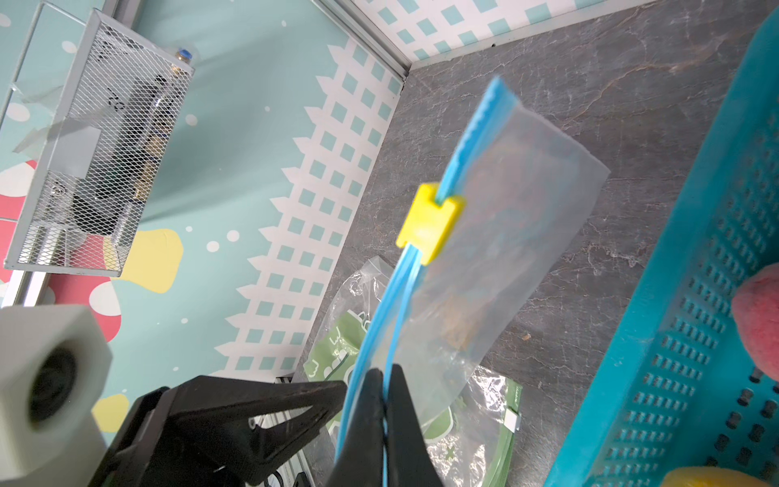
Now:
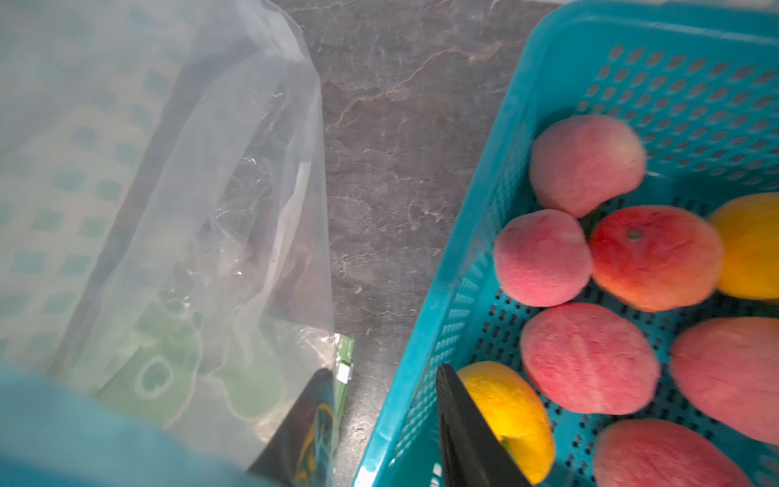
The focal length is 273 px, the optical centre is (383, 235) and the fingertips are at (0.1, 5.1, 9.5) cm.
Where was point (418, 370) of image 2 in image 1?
[599, 437]
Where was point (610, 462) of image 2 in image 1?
out of view
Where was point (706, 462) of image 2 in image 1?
out of view
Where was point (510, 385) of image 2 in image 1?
out of view
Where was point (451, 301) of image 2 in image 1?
[649, 362]
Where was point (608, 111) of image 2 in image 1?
out of view
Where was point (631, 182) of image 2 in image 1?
out of view
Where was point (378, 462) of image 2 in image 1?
out of view
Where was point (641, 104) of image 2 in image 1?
out of view
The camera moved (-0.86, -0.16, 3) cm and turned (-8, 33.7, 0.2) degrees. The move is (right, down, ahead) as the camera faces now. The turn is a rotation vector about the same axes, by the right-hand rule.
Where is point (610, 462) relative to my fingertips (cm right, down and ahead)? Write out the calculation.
In image 1: out of view, so can't triangulate
Estimated depth ~ 18.1 cm
Right of the camera ~ 15.1 cm
Down from the camera ~ 14.0 cm
From the fingertips = (right, down, depth) - fingertips = (15.1, 14.0, 18.1) - (0.1, 5.1, 9.5) = (15.0, 8.9, 8.6) cm
Would closing now pinch that exact spot? no
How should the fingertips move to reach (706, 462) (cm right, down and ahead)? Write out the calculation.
In image 1: out of view, so can't triangulate
Estimated depth ~ 15.6 cm
Right of the camera ~ 18.5 cm
Down from the camera ~ 12.1 cm
From the fingertips = (right, down, depth) - fingertips = (18.5, 12.1, 15.6) - (0.1, 5.1, 9.5) = (18.4, 7.0, 6.1) cm
Would closing now pinch that exact spot? no
